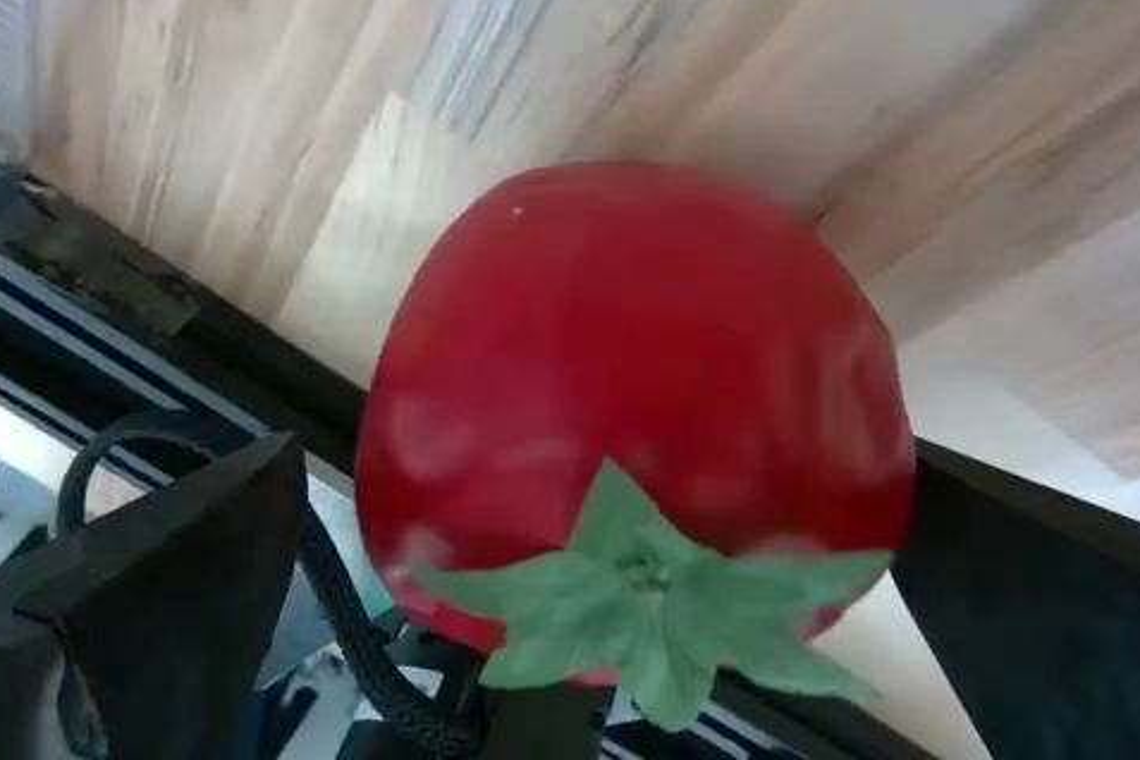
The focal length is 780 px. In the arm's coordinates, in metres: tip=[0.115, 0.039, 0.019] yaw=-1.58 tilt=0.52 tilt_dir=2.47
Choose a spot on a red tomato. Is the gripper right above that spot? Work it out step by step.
Red tomato: at (641, 419)
Where the gripper would land: (642, 314)
Gap right in the image ≈ 0.008 m
Gap up in the image ≈ 0.030 m (measured parallel to the ground, though from here the point appears below the landing spot)
Image right, in the arm's axes = (cos(yaw), sin(yaw)) = (cos(-1.58), sin(-1.58)) = (-0.009, -1.000)
Image up, in the arm's axes = (-sin(yaw), cos(yaw)) = (1.000, -0.009)
Move = gap right · image right + gap up · image up = 0.008 · (-0.009, -1.000) + 0.030 · (1.000, -0.009) = (0.030, -0.008) m
Goal = tip + move = (0.115, 0.039) + (0.030, -0.008) = (0.145, 0.031) m
Distance to move = √(0.030² + (-0.008)²) = 0.031 m
Lined up (within 0.02 m)? 0.031 ≥ 0.02, so no
